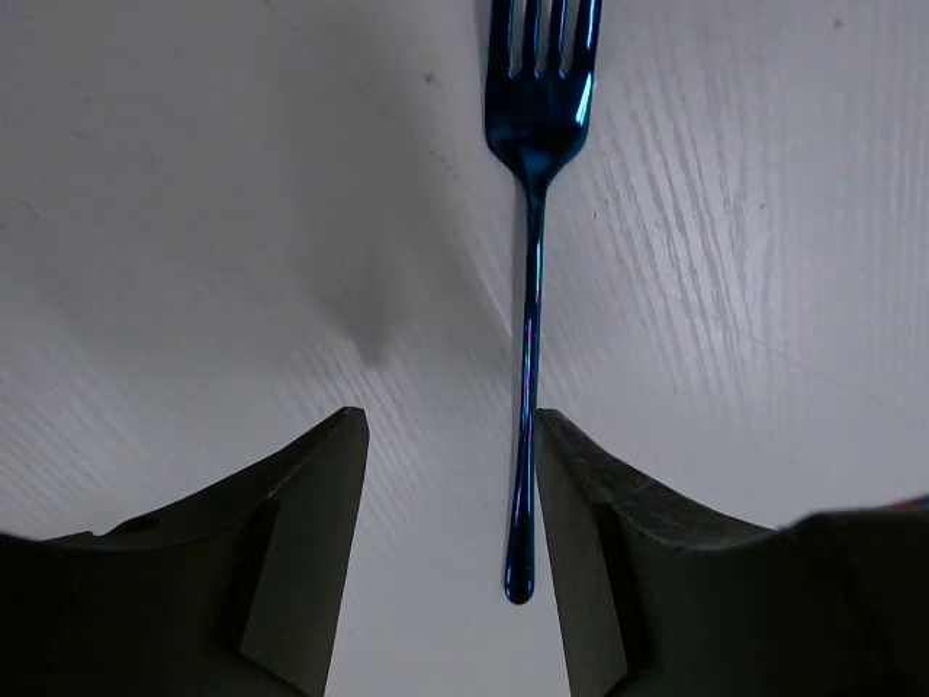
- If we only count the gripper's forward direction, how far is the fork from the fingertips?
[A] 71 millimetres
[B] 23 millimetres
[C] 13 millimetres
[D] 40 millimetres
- D
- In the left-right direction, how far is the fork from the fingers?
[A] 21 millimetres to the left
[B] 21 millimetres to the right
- B
